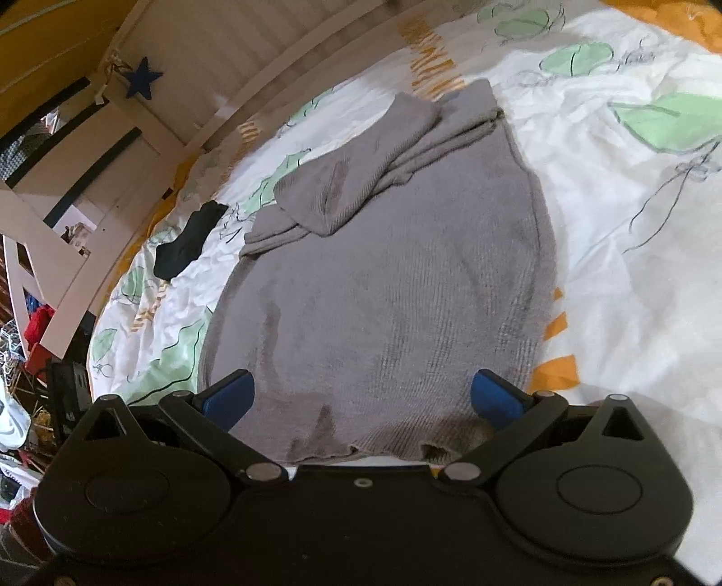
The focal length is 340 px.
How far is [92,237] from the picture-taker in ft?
3.350

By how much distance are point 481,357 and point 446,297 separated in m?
0.055

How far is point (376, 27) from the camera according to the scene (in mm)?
991

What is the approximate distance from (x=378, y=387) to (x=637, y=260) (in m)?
0.172

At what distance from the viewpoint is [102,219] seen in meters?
1.073

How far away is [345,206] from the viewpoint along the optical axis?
37.2 centimetres

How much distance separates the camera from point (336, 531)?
0.043 m

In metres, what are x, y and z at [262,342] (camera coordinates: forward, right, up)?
(0.326, -0.105, -0.047)

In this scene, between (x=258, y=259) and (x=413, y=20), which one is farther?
(x=413, y=20)

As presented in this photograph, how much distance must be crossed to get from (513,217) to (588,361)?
0.409ft

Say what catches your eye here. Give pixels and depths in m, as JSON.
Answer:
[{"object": "dark garment", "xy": [187, 241], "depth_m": 0.797}, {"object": "white bed rail", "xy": [235, 72], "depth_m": 1.193}]

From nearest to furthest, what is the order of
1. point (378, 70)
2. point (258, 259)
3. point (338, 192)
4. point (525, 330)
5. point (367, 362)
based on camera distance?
1. point (525, 330)
2. point (367, 362)
3. point (338, 192)
4. point (258, 259)
5. point (378, 70)

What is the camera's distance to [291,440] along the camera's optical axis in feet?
0.751

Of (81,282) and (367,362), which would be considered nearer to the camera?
(367,362)

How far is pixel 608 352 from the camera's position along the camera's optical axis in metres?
0.115

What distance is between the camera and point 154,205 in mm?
1290

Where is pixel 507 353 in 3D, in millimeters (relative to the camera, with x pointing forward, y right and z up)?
(164, 74, -30)

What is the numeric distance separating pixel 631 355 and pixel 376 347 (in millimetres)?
167
